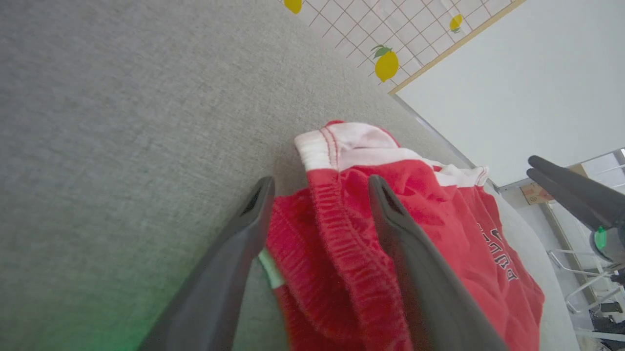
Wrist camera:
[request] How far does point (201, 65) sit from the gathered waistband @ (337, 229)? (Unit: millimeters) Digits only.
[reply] 100
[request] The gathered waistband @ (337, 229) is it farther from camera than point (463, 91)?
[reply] No
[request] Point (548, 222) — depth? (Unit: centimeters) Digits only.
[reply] 259.7
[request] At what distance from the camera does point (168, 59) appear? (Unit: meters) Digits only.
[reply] 0.105
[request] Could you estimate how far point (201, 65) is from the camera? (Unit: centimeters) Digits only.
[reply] 11.5
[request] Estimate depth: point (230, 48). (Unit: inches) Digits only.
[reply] 5.2
